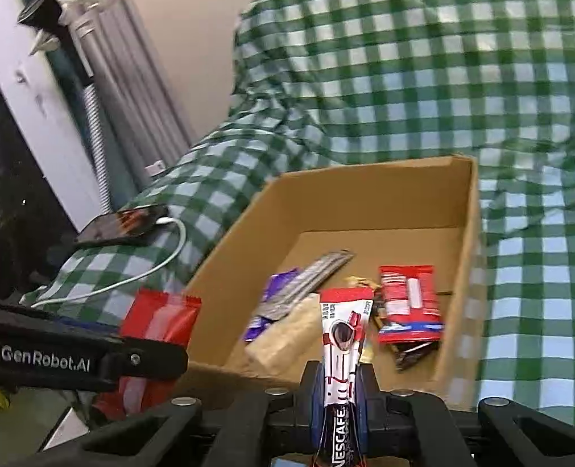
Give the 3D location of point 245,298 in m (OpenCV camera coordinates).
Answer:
(-0.053, 0.080, 0.523)

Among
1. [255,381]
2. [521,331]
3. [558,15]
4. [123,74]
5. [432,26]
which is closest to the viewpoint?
[255,381]

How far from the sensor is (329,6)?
0.736 metres

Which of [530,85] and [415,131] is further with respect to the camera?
[415,131]

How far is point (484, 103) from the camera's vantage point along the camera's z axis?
2.153ft

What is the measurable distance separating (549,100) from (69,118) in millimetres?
1113

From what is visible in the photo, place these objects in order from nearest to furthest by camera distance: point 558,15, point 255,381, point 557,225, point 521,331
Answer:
1. point 255,381
2. point 521,331
3. point 557,225
4. point 558,15

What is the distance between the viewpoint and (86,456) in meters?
0.062

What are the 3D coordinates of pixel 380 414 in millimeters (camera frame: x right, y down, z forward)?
(20, 41, 88)

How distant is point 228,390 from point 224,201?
36.9cm

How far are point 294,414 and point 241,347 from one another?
41.0 centimetres

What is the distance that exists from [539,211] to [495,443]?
55.5cm

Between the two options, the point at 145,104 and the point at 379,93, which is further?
the point at 145,104

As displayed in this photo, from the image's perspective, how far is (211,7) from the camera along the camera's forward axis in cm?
100.2

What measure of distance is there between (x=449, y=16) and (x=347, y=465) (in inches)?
29.29

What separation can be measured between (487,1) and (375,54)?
9.09 inches

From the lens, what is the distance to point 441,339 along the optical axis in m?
0.364

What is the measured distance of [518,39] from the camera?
588mm

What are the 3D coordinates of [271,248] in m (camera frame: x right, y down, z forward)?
(-0.023, 0.020, 0.582)

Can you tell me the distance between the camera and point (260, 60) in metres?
0.846

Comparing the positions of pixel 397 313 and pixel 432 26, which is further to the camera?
pixel 432 26

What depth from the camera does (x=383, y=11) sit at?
0.691 meters

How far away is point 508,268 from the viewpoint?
469 millimetres
